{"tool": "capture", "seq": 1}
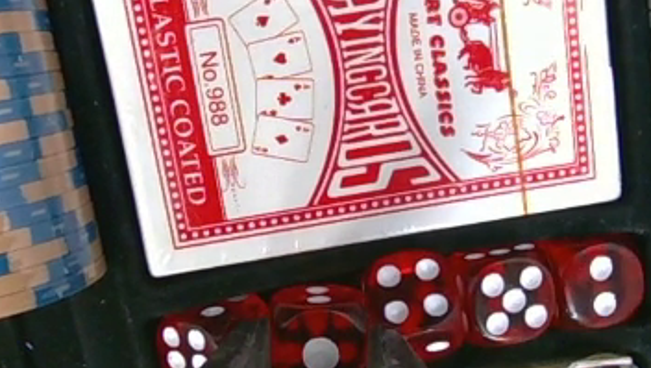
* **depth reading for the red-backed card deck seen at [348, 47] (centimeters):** 14.3
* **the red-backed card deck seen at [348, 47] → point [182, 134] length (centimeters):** 3.3
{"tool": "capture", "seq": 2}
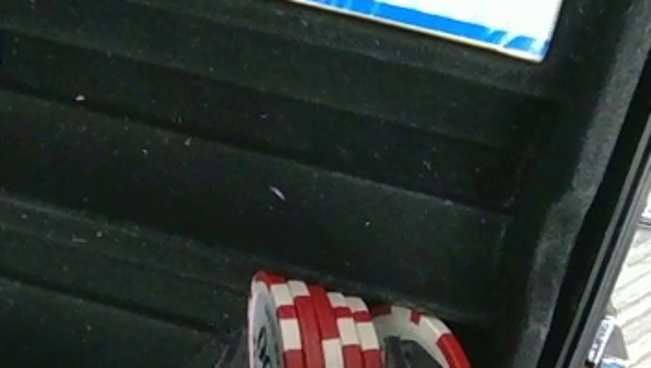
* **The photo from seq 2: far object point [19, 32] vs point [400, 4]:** point [19, 32]
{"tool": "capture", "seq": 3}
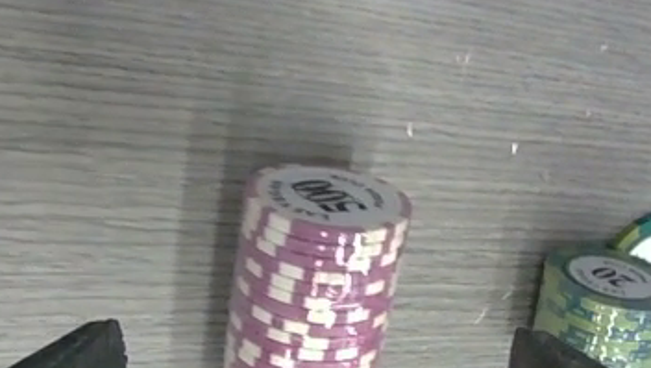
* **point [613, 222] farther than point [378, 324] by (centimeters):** 6.7
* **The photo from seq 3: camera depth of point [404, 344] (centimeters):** 24.3
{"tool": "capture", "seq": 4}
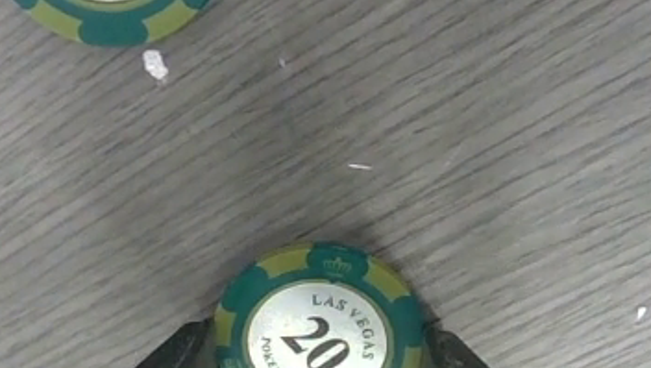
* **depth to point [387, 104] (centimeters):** 13.4
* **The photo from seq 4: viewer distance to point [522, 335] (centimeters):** 14.8
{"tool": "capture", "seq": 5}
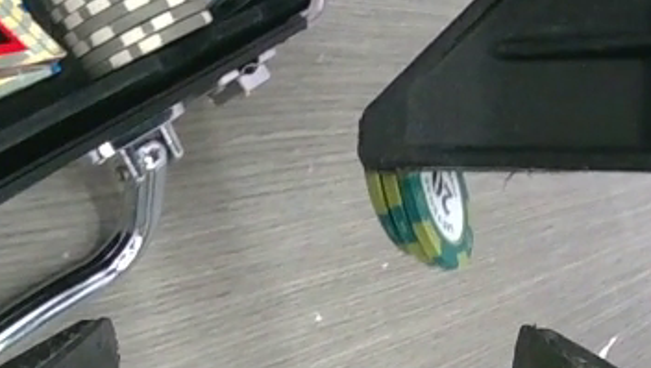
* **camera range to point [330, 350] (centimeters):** 28.8
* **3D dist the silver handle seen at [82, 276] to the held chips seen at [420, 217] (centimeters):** 9.7
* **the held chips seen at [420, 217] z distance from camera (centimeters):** 18.1
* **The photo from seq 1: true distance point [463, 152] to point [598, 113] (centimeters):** 2.6
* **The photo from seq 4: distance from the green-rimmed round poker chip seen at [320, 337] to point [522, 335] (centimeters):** 3.8
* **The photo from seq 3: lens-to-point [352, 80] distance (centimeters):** 20.3
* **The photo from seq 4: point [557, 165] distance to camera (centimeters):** 13.7
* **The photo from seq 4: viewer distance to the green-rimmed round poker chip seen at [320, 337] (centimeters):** 14.4
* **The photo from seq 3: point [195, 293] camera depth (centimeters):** 21.0
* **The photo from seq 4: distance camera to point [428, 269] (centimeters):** 14.4
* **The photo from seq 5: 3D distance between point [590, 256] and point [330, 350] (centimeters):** 22.2
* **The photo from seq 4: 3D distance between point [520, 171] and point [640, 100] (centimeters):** 2.2
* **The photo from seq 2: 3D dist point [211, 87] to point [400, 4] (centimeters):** 4.7
